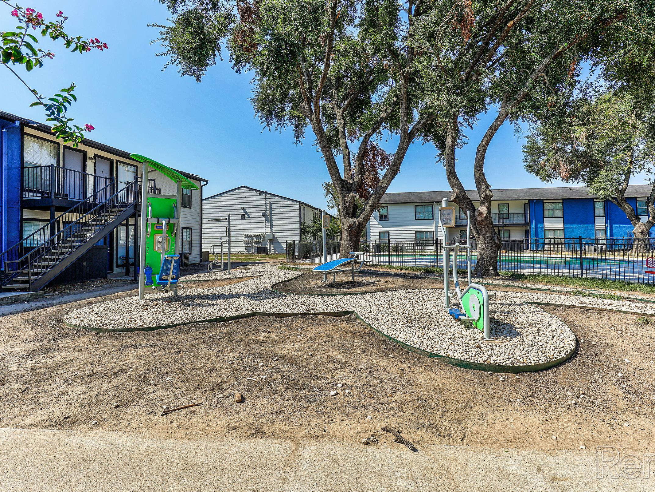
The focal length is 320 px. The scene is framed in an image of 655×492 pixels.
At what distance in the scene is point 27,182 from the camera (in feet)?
40.3

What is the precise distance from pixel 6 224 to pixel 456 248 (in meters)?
15.0

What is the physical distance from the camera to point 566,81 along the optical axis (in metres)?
9.63

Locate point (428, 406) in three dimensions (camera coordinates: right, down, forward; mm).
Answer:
(952, 1506, 2962)

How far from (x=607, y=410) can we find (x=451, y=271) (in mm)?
11281

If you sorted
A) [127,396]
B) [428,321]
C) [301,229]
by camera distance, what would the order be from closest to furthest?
[127,396] → [428,321] → [301,229]

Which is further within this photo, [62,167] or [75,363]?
[62,167]

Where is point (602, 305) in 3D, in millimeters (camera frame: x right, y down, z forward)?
(5725, 1232, 6503)

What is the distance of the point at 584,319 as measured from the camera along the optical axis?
5.52 metres

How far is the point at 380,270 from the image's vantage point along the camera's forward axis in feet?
44.4

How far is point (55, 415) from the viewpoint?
9.55 feet

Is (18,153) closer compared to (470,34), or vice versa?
(470,34)

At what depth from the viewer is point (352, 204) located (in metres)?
13.6

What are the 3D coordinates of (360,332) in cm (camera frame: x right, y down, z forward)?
(54, 138, 508)

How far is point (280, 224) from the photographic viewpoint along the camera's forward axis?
31690 mm

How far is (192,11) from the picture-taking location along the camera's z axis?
12134 mm

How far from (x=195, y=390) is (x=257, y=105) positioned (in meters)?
15.8

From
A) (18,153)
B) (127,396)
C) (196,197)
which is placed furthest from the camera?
(196,197)

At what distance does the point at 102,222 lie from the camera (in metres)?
12.7

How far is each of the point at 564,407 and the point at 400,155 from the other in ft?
36.7

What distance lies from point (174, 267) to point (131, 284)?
237 inches

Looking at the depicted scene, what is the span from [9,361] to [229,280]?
277 inches
